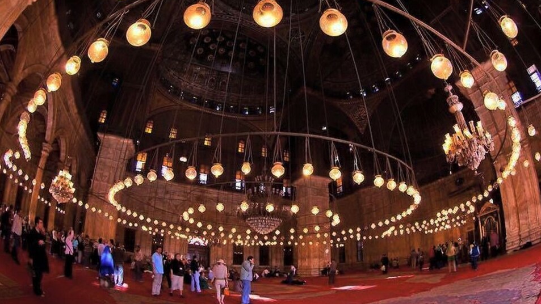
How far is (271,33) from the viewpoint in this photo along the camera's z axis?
19.5 m

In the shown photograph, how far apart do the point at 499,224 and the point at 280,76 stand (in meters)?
13.6

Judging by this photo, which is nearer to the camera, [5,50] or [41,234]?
[41,234]

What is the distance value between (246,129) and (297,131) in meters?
4.77

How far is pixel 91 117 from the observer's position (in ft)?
60.2

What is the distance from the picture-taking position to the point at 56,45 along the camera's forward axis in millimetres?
11392

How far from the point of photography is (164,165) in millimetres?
21741

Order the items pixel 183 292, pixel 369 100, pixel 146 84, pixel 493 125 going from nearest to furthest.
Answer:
1. pixel 183 292
2. pixel 493 125
3. pixel 146 84
4. pixel 369 100

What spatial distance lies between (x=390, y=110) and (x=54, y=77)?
17774 mm

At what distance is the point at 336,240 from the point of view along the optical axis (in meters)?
23.0

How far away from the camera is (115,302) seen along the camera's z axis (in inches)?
287

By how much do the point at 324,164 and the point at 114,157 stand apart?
10387 mm

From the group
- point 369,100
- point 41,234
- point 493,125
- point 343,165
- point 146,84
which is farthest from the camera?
point 343,165

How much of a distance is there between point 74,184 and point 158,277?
9.14 metres

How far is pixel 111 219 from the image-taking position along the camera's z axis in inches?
621

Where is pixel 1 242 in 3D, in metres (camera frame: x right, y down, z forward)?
(-7.03, 2.37, 10.34)

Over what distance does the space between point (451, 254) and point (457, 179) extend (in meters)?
6.64

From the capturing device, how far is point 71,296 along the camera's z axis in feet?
22.7

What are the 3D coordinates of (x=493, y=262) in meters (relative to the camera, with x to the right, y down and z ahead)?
(6.75, 3.34, 11.76)

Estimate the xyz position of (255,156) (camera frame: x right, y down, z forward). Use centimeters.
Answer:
(-96, 31, 2462)

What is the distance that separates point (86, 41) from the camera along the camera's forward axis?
6486 mm

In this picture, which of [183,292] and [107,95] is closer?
[183,292]

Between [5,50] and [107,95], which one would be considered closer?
[5,50]
